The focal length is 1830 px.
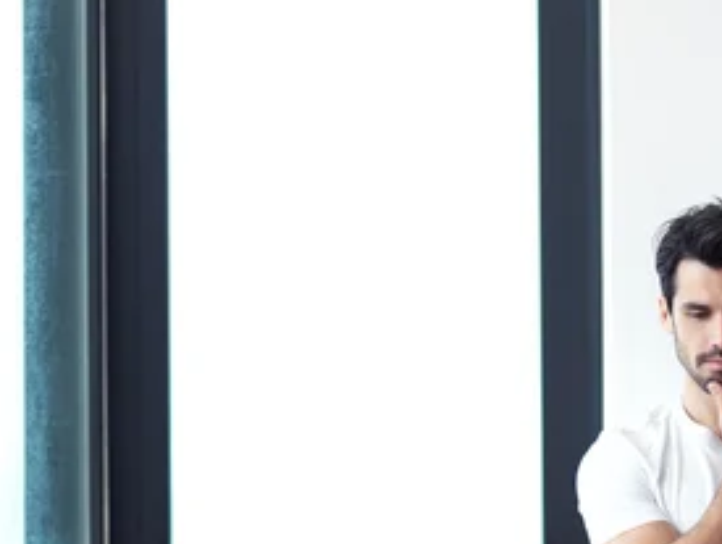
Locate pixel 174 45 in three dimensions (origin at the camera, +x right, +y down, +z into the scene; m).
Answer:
(-0.50, -0.61, 5.06)

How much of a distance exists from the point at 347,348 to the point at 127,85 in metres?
0.92

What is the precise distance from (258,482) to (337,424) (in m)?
0.27

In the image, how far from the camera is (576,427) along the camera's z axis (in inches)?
191

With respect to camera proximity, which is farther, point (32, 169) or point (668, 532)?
point (32, 169)

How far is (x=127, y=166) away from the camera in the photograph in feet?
16.4

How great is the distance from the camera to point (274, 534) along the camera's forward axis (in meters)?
4.95

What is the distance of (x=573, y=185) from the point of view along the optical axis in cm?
492

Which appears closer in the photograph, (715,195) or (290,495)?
(715,195)

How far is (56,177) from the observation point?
15.1ft

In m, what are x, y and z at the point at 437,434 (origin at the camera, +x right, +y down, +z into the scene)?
(0.21, 0.44, 4.95)

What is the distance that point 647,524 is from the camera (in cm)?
274

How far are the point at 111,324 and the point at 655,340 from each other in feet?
7.41

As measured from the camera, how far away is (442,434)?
4.95m

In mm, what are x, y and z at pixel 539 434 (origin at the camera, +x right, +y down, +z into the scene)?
(482, 439, 4907)

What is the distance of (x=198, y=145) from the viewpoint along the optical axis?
198 inches

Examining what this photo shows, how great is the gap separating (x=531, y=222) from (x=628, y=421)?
1.96 m

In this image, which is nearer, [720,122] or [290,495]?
[720,122]

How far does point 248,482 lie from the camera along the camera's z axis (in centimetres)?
499

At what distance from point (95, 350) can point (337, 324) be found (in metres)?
0.65

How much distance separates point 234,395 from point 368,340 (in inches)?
15.5
